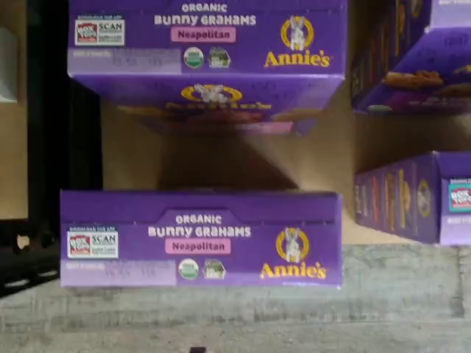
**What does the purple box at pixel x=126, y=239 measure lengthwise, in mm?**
I make the purple box at pixel x=126, y=239 about 135 millimeters.

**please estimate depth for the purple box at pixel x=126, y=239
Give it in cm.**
Depth: 21.5 centimeters.

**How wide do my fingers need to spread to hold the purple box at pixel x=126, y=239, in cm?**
Just about 4.4 centimeters.

